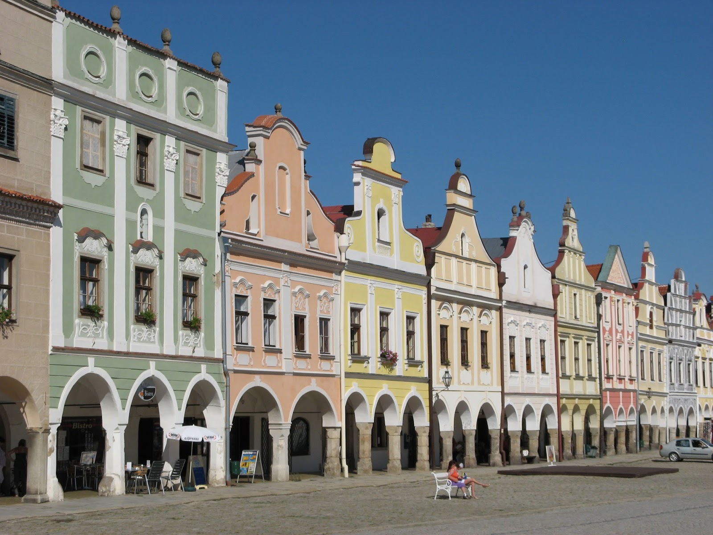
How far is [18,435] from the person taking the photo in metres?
30.9

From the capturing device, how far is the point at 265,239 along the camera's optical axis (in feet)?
125

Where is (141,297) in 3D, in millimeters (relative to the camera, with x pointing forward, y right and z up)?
(32906, -6105, -841)

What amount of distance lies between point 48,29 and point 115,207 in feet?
16.8

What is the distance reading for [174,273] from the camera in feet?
112

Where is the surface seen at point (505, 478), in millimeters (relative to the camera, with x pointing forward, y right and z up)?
(42688, 5490, -7772)

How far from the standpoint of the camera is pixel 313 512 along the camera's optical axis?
91.5 feet

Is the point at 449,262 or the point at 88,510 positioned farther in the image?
the point at 449,262

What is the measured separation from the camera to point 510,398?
54.1m

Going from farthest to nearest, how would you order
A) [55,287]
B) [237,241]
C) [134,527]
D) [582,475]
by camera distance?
[582,475] → [237,241] → [55,287] → [134,527]

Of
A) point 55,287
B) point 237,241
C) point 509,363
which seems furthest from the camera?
point 509,363

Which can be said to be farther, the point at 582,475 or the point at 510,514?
the point at 582,475

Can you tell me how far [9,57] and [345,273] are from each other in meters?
17.2

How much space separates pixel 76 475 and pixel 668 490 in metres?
17.9

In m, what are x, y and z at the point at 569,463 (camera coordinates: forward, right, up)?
(56.50, 10.37, -9.55)

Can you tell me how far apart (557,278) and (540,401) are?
7.27 metres

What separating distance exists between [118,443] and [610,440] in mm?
41156

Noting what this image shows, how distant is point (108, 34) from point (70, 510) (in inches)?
512

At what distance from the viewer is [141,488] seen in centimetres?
3198

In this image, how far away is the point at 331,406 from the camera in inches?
1622

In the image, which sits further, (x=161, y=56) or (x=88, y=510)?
(x=161, y=56)

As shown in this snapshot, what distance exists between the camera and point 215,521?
25.2 m

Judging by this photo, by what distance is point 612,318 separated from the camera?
68875 millimetres
